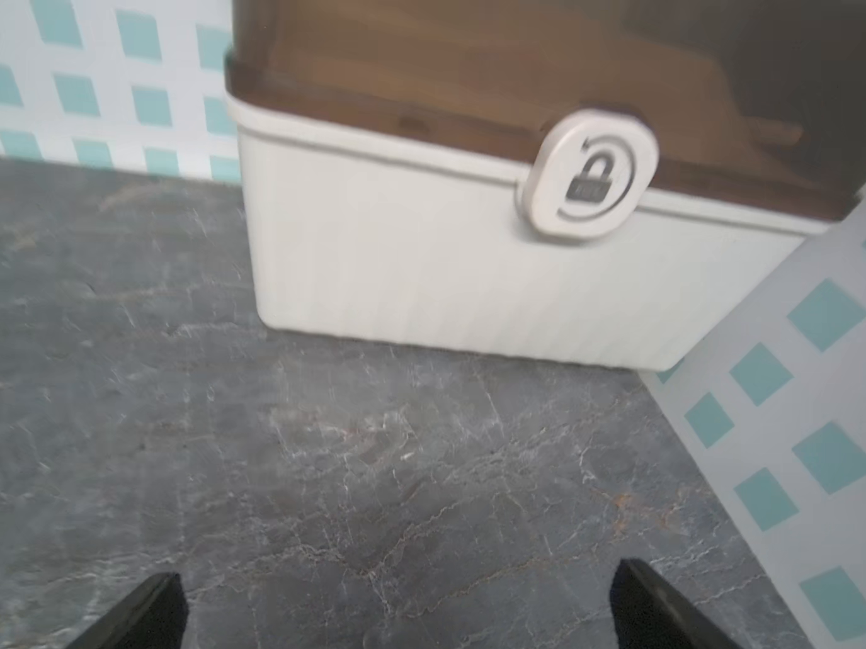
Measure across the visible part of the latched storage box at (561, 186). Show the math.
Real size: about 30.6 cm
Edge pixels: (244, 186), (863, 186)
Size in the image = 863 - 244 = 619 px
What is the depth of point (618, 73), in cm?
17.3
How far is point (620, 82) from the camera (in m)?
0.175
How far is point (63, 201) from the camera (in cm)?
33.4
